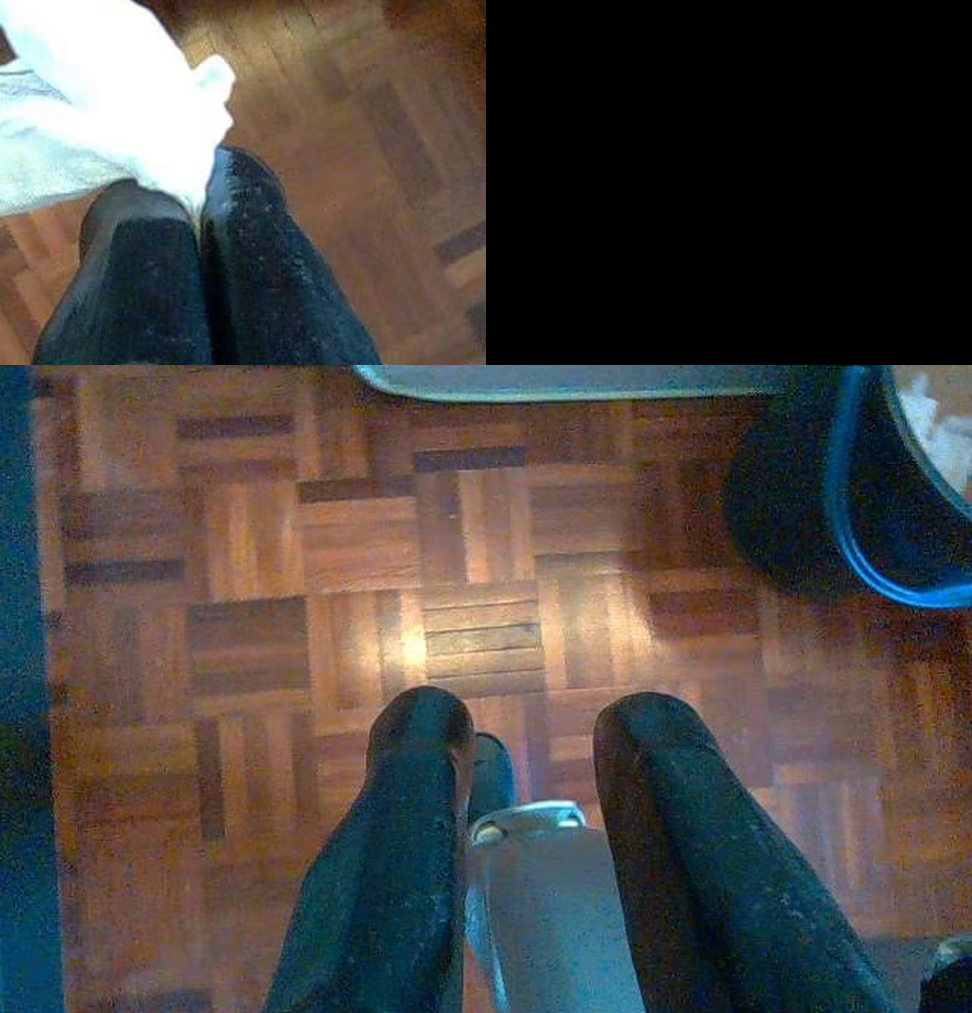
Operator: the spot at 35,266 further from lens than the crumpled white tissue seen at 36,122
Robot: yes
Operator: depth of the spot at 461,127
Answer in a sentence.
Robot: The camera sees the spot at 461,127 at a depth of 26.9 inches.
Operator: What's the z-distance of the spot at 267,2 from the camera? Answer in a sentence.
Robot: Along the camera's viewing axis, the spot at 267,2 is 25.9 inches out.
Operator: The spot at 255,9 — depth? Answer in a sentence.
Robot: In camera coordinates, the spot at 255,9 has a depth of 25.8 inches.
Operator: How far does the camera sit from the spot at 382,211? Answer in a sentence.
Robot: The scene depth at the spot at 382,211 is 26.5 inches.
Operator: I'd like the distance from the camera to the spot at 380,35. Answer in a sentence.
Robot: Looking through the camera, the spot at 380,35 is about 26.4 inches away.
